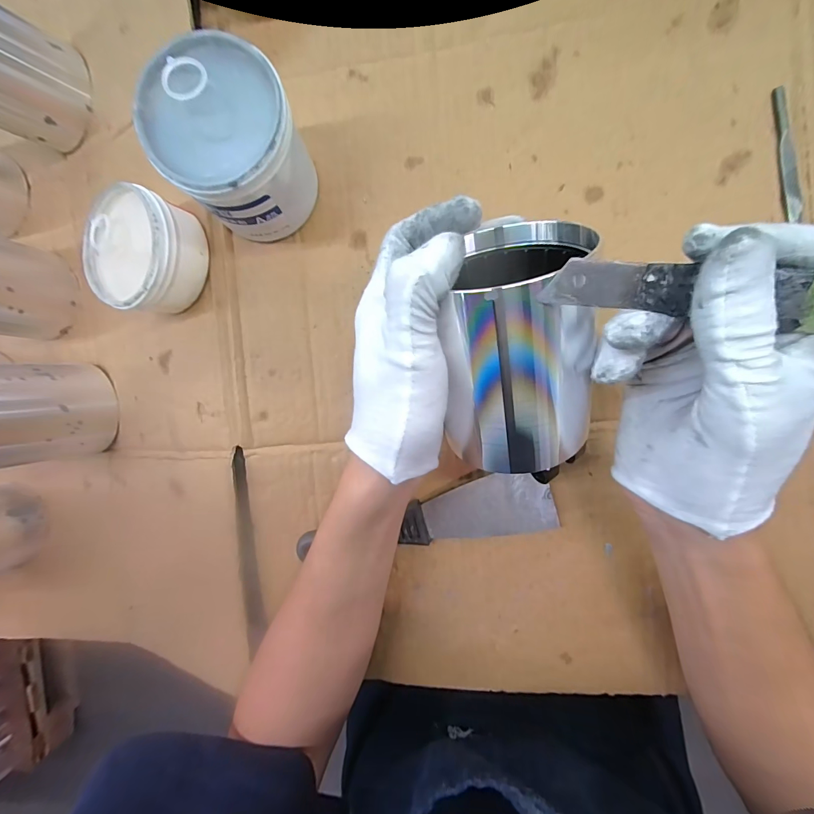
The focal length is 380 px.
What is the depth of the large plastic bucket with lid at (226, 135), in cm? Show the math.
Endpoints: (189, 32), (271, 243)
Physical size ≈ 14.8 cm
Size in pixels = √((271 - 189)² + (243 - 32)²) = 226 px
Depth = focal length · physical size / size in pixels = 380 · 14.8 / 226 = 24.9 cm
